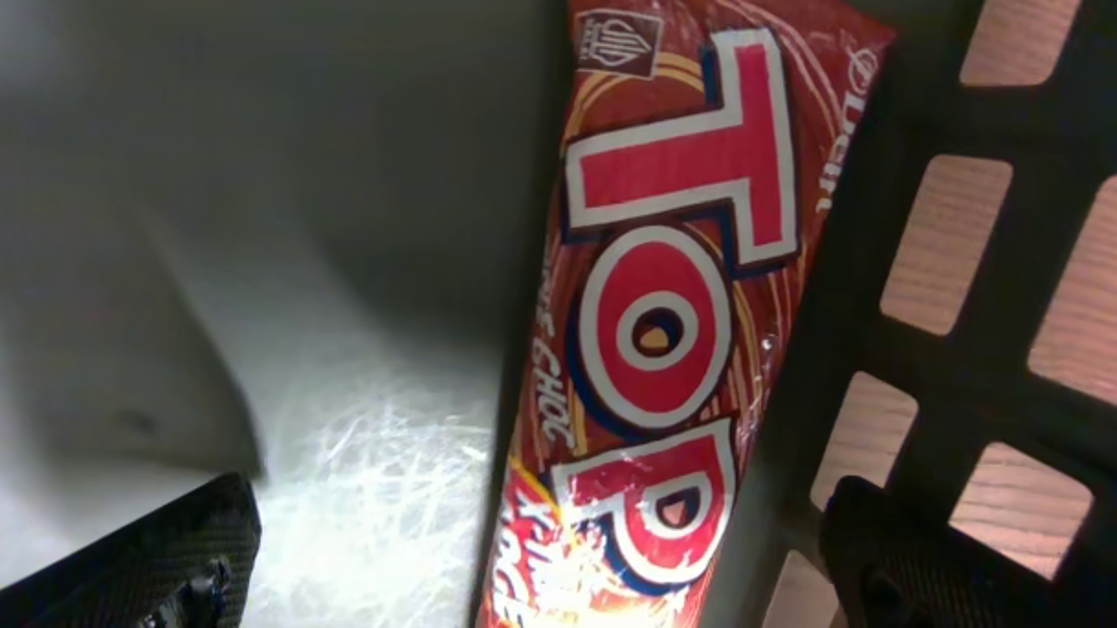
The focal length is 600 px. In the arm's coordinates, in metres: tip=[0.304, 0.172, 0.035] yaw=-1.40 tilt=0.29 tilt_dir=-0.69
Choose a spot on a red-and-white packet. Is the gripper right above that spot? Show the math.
Red-and-white packet: at (729, 61)
Going straight down, the gripper lands at: (527, 498)
Gap right in the picture: about 0.029 m
Gap up in the picture: about 0.068 m
Picture right, in the arm's axes = (cos(yaw), sin(yaw)) = (cos(-1.40), sin(-1.40)) = (0.170, -0.985)
Picture up, in the arm's axes = (-sin(yaw), cos(yaw)) = (0.985, 0.170)
Move = gap right * picture right + gap up * picture up = 0.029 * (0.170, -0.985) + 0.068 * (0.985, 0.170) = (0.072, -0.017) m
Goal = tip + move = (0.304, 0.172) + (0.072, -0.017) = (0.376, 0.155) m
Distance to move = sqrt(0.072^2 + (-0.017)^2) = 0.074 m
Lined up (within 0.02 m)? 0.074 >= 0.02, so no
